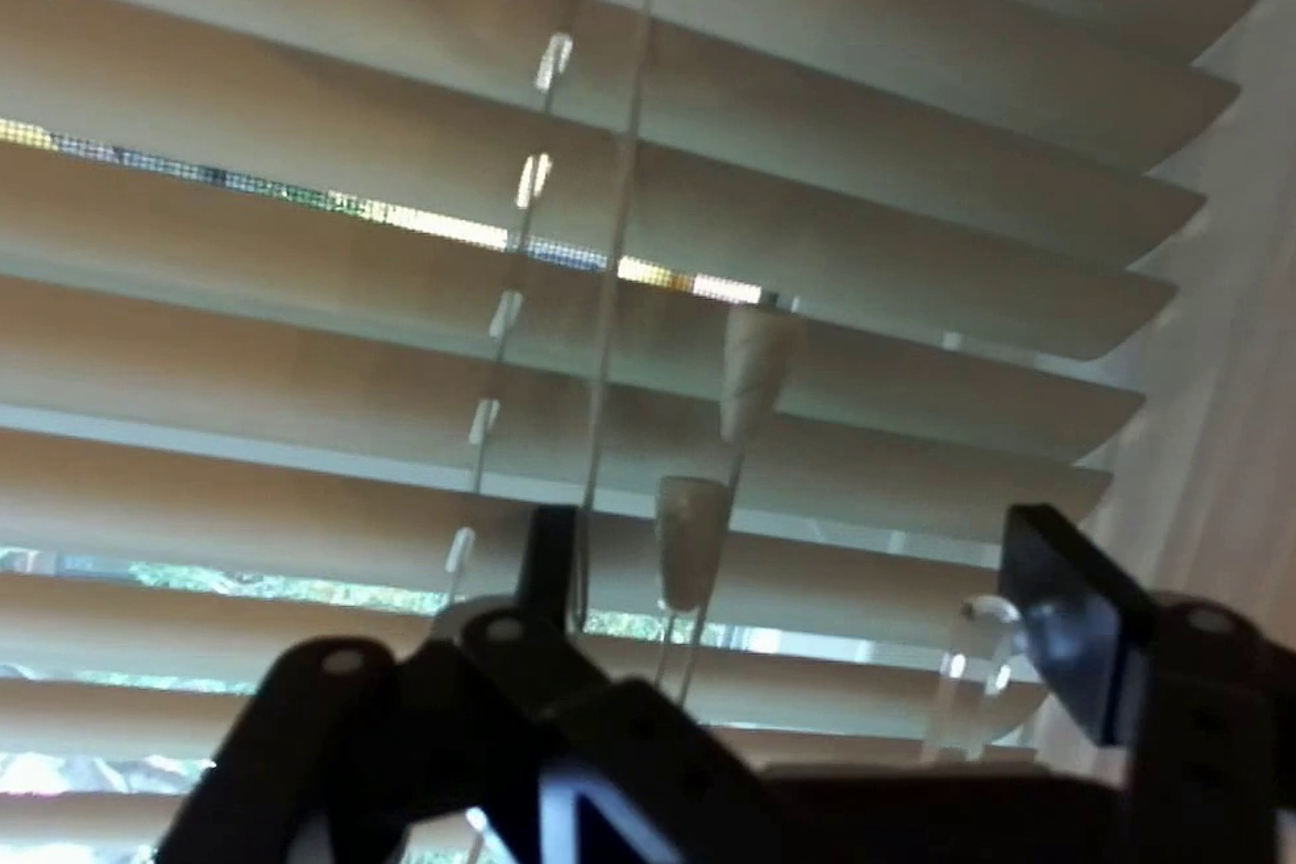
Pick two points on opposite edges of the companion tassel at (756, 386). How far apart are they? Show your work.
True span ≈ 2.2 cm
Edge pixels: (751, 435), (766, 308)
Span in the image = sqrt((766 - 751)^2 + (435 - 308)^2) = 128 px
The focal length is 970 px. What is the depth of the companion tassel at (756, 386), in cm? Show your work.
Distance = focal length * true span / span in the image = 970 * 2.2 / 128 = 16.7 cm
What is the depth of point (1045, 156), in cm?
17.2
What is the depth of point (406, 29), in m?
0.141
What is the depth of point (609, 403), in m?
0.165
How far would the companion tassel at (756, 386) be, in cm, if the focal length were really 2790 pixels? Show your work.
Distance = focal length * true span / span in the image = 2790 * 2.2 / 128 = 48.0 cm
